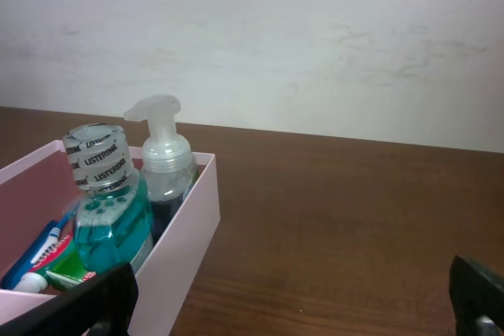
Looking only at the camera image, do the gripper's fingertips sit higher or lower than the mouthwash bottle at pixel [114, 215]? lower
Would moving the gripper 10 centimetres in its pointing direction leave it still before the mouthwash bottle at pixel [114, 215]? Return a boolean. false
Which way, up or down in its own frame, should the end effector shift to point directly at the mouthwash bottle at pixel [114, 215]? down
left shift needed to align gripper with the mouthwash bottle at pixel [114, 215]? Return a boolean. true
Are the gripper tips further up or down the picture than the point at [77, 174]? down
